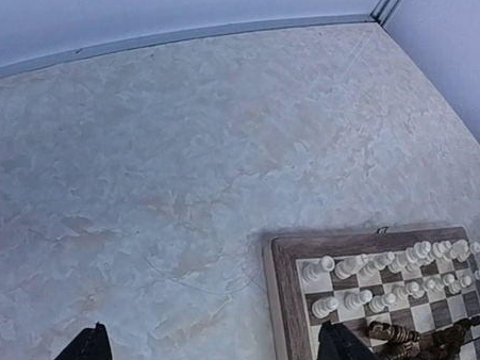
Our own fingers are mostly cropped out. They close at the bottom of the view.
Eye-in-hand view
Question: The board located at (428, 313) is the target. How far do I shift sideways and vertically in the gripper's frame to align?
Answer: 23.0cm to the right, then 20.1cm down.

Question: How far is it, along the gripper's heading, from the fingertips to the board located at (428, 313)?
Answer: ~15.8cm.

